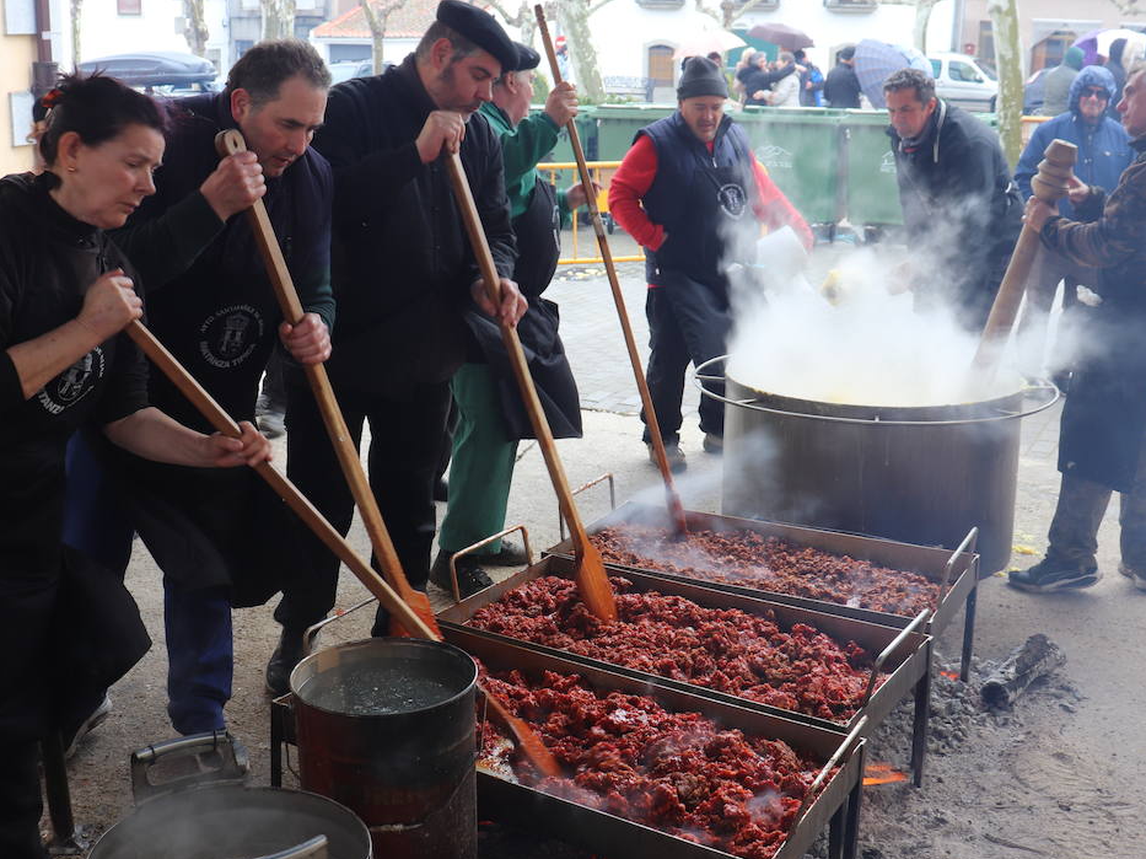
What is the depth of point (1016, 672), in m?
4.637
